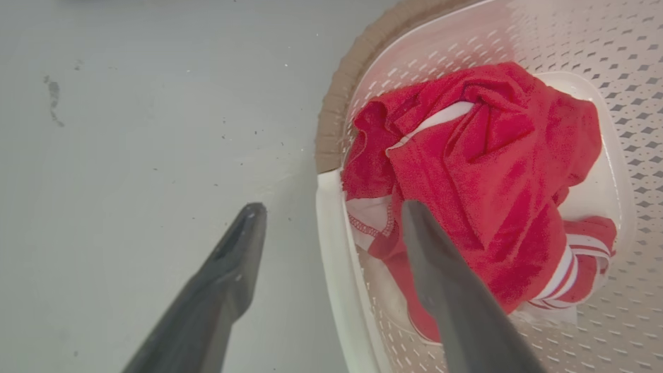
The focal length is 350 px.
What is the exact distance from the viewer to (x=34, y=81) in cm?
31.3

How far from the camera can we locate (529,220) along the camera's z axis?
22.2 cm

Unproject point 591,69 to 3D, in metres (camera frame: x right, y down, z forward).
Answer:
(0.226, -0.102, 0.288)

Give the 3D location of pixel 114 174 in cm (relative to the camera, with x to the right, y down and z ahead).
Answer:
(-19.4, -1.1, 31.4)

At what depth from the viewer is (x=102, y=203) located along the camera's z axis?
313 millimetres

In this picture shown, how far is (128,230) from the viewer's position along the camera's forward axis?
31.2 centimetres

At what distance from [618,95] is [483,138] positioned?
171mm

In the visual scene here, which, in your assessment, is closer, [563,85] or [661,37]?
[661,37]

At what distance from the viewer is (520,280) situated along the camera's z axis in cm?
21.9

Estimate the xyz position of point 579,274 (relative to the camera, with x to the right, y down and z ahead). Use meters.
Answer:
(0.174, 0.062, 0.233)

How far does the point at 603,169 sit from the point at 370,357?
1.034 feet

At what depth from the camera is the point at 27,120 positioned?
31.2 cm

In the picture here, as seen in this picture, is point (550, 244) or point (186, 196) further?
point (186, 196)

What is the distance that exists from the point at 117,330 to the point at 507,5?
1.261 feet

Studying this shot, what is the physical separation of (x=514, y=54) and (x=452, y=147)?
0.095m

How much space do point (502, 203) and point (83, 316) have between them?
1.159ft

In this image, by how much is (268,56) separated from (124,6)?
0.457 feet

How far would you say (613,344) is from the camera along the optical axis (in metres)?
0.236

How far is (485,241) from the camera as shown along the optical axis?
215 millimetres

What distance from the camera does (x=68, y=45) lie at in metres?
0.314

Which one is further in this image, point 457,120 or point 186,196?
point 186,196
